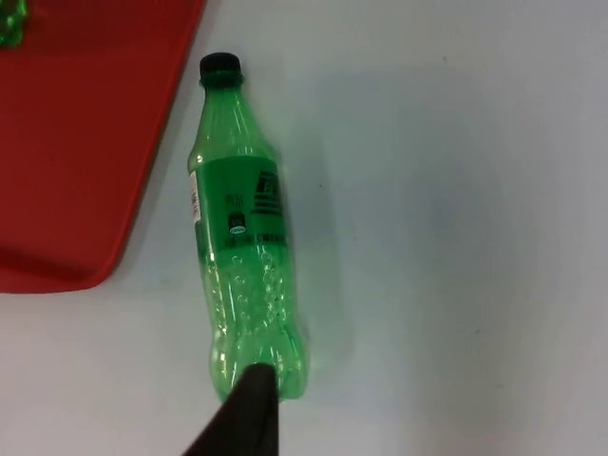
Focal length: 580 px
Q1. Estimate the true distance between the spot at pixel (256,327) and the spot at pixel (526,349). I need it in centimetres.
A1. 17.7cm

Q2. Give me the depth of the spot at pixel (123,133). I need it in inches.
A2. 17.7in

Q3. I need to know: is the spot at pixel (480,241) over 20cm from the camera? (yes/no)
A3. yes

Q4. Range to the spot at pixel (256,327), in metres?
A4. 0.365m

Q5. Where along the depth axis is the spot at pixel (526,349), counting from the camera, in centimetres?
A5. 38.0cm

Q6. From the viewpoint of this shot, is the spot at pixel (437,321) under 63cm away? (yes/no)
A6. yes

